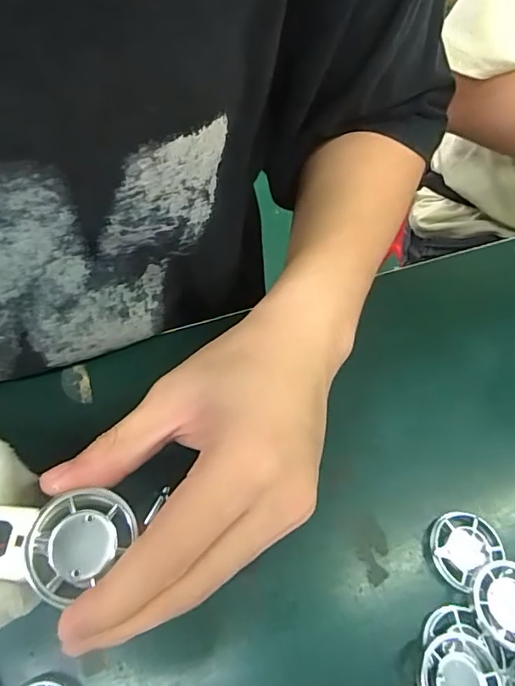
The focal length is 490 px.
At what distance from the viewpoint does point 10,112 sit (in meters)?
0.171

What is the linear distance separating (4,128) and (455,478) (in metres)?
0.297

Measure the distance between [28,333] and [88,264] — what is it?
4.9cm

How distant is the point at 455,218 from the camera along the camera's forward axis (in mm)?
618

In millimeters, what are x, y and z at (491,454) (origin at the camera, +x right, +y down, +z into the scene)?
(144, 68, 315)

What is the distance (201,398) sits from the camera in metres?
0.193

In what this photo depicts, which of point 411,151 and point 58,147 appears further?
point 411,151

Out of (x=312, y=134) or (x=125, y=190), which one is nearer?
(x=125, y=190)

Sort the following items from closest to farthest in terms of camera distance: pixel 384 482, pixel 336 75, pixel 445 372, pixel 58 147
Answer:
pixel 58 147
pixel 336 75
pixel 384 482
pixel 445 372

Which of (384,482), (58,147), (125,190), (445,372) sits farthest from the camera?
(445,372)

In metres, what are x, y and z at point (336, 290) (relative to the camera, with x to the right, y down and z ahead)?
(0.040, -0.027, 0.250)

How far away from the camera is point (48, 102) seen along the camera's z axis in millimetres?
174

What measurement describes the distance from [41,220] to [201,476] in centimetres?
14.3

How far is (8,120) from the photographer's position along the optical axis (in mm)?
173

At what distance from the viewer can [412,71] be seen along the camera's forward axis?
295 mm

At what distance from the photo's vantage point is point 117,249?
0.268 meters

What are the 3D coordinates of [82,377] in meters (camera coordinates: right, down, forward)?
(-0.109, 0.021, 0.307)

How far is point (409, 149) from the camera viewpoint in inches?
12.53

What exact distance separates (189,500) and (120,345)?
6.45 inches

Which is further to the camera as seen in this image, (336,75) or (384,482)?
(384,482)

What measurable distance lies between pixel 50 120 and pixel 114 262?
3.98 inches

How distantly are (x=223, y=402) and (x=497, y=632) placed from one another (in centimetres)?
18.9

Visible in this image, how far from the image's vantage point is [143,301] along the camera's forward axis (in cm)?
30.6
